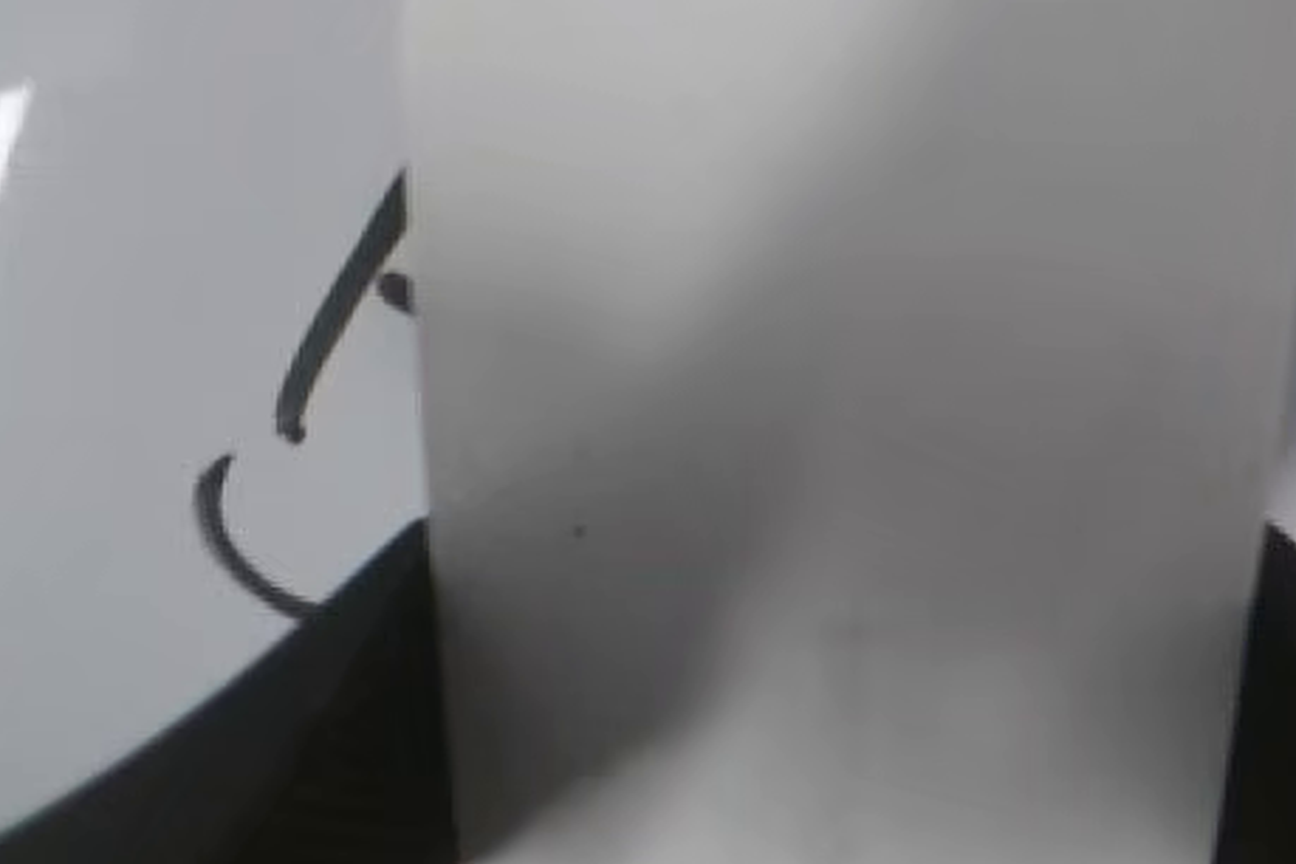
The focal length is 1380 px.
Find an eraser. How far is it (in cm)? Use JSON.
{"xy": [862, 371], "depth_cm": 9.6}
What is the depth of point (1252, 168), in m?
0.091
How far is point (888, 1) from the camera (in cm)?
8.9
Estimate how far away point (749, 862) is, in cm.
10.8
